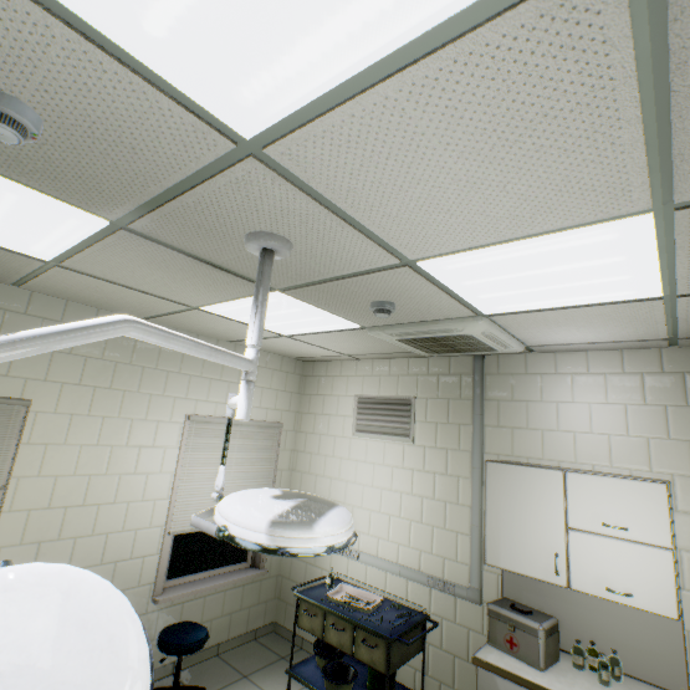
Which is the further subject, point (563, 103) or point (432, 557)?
point (432, 557)

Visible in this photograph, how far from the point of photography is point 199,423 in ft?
14.0

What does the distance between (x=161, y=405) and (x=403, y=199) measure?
3481 mm

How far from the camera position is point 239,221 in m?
1.73

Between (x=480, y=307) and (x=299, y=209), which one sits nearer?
(x=299, y=209)

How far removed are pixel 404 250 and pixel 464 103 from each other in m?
0.88

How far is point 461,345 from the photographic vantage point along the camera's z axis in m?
3.35

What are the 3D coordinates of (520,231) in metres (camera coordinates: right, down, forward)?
(0.71, -0.46, 1.59)

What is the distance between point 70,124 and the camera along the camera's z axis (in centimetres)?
121

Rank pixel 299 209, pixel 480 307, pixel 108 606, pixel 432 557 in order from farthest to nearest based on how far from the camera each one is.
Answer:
pixel 432 557, pixel 480 307, pixel 299 209, pixel 108 606

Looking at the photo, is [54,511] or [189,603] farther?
[189,603]

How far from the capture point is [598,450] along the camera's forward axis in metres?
3.26

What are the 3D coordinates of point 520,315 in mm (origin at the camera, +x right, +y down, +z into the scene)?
(1168, -204, 2644)

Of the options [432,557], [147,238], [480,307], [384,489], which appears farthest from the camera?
[384,489]

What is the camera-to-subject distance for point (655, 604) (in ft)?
8.44

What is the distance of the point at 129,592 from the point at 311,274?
351 centimetres

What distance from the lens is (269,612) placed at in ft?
16.2

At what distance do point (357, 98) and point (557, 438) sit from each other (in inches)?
132

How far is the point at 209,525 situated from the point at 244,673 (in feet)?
11.7

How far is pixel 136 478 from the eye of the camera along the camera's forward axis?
3.80 metres

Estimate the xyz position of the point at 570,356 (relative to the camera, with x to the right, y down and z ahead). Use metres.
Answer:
(1.99, 0.09, 3.52)

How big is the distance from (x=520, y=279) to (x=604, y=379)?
1.89 meters

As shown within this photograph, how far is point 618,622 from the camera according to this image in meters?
2.98
